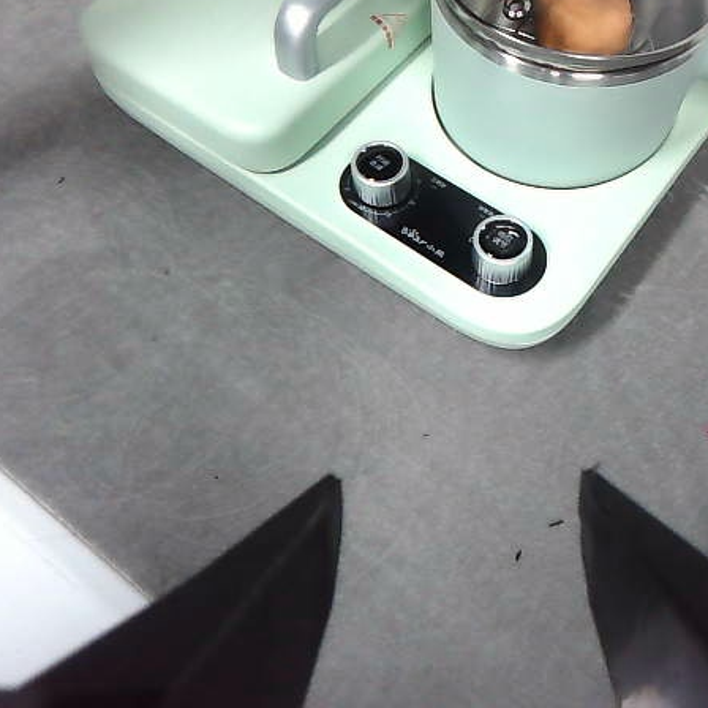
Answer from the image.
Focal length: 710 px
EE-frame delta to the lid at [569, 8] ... right 57 millimetres, up 91 millimetres and forward 301 millimetres
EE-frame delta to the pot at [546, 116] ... right 45 millimetres, up 40 millimetres and forward 279 millimetres
